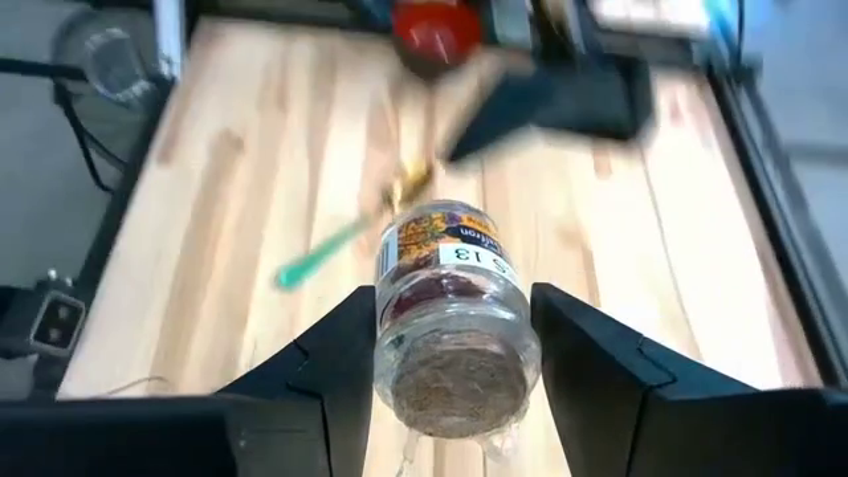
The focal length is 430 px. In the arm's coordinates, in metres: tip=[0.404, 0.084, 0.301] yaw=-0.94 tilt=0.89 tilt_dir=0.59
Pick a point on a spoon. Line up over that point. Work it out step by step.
Spoon: pixel (347, 235)
Spot straight below the gripper: (463, 309)
Error right in the picture ≈ -0.072 m
Error up in the picture ≈ 0.190 m
Picture right, in the arm's axes = (cos(yaw), sin(yaw)) = (cos(-0.94), sin(-0.94)) = (0.590, -0.808)
Picture up, in the arm's axes = (-sin(yaw), cos(yaw)) = (0.808, 0.590)
Move = error right × picture right + error up × picture up = -0.072 × (0.590, -0.808) + 0.190 × (0.808, 0.590) = (0.111, 0.170) m
New position = tip + move = (0.404, 0.084) + (0.111, 0.170) = (0.515, 0.254) m
Length of the move = √(0.111² + 0.170²) = 0.203 m
Lined up already (within 0.02 m)? 0.203 ≥ 0.02, so no
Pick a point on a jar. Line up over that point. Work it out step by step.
Jar: pixel (449, 318)
Spot straight below the gripper: (463, 309)
Error right in the picture ≈ -0.006 m
Error up in the picture ≈ -0.008 m
Picture right, in the arm's axes = (cos(yaw), sin(yaw)) = (cos(-0.94), sin(-0.94)) = (0.590, -0.808)
Picture up, in the arm's axes = (-sin(yaw), cos(yaw)) = (0.808, 0.590)
Move = error right × picture right + error up × picture up = -0.006 × (0.590, -0.808) + (-0.008) × (0.808, 0.590) = (-0.010, 0.000) m
New position = tip + move = (0.404, 0.084) + (-0.010, 0.000) = (0.394, 0.084) m
Length of the move = √((-0.010)² + 0.000²) = 0.010 m
Lined up already (within 0.02 m)? 0.010 < 0.02, so yes
